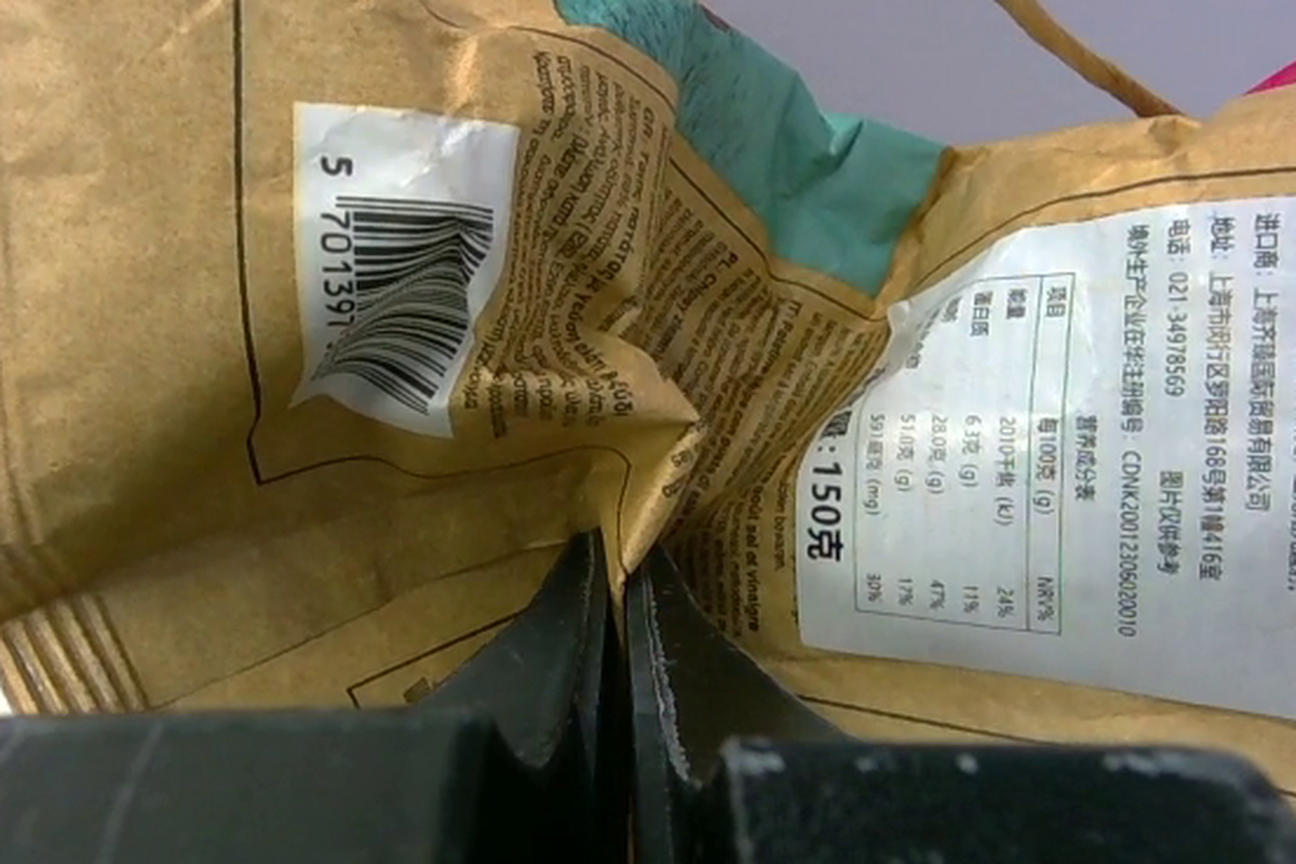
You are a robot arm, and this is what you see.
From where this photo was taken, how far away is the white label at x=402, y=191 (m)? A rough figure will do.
0.10 meters.
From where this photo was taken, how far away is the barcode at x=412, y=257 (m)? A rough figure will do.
0.11 meters.
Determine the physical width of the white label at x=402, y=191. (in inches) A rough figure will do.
Maybe 1 inch.
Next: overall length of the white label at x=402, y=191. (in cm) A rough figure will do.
4 centimeters or so.
